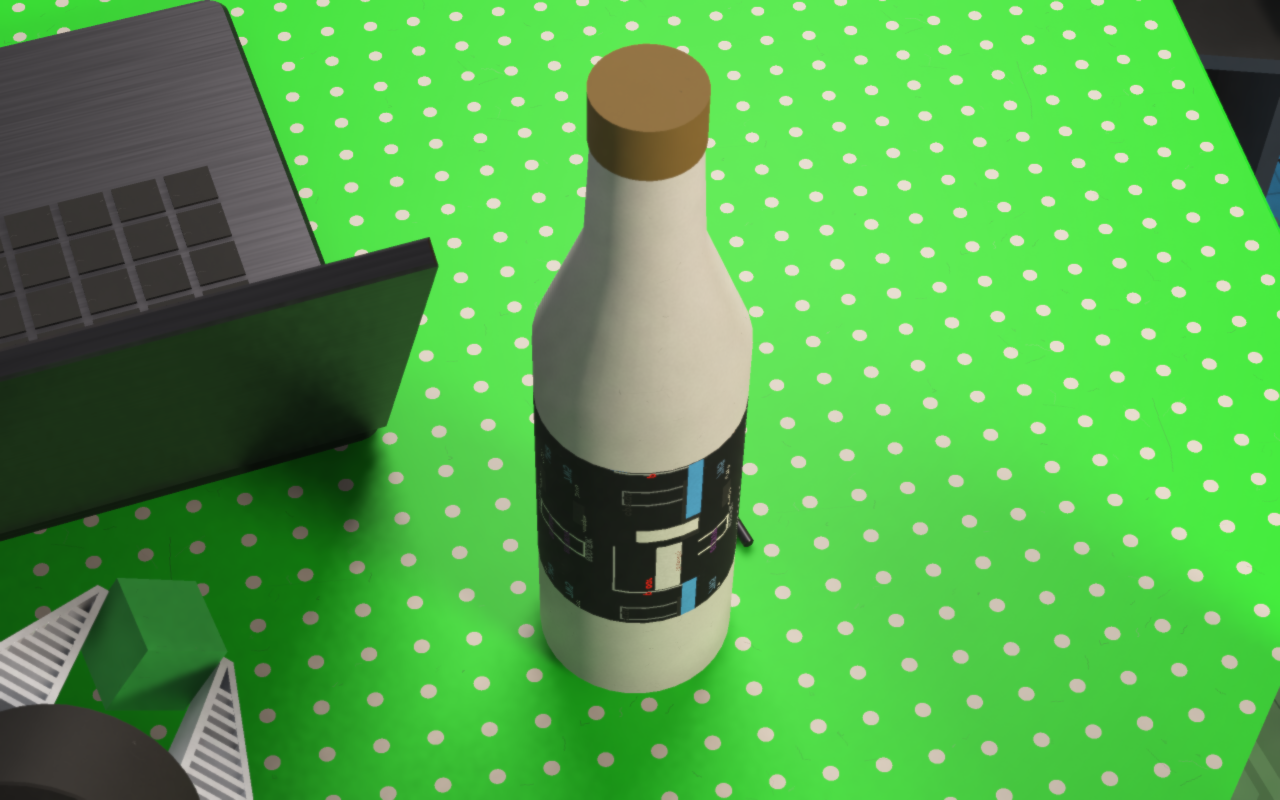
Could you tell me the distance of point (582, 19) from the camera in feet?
3.03

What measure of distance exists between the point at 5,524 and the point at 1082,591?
1.120 ft

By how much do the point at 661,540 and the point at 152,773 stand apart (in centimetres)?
17.2

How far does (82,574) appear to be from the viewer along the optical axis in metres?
0.76

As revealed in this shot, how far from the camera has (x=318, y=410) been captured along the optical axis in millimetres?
731

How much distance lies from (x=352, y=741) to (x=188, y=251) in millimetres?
200

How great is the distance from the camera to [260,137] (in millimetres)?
865

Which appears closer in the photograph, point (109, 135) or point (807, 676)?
point (807, 676)

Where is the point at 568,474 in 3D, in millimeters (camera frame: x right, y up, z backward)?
(-20, -21, -660)

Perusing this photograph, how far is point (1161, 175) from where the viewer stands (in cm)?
87.7

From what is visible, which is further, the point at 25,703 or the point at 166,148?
the point at 166,148

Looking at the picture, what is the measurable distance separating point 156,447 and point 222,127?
0.20 metres

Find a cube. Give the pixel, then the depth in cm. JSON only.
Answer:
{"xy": [152, 645], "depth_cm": 62.1}

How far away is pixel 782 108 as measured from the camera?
895 millimetres

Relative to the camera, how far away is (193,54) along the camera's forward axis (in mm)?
890

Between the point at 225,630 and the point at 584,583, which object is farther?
the point at 225,630

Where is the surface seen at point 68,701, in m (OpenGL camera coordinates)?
(-0.175, -0.092, -0.733)

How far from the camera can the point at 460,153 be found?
2.880 feet
